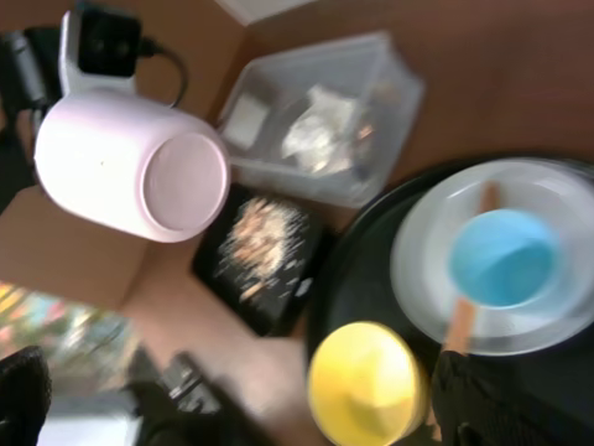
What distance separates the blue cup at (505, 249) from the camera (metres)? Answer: 0.309 metres
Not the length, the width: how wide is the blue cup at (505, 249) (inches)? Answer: 3.0 inches
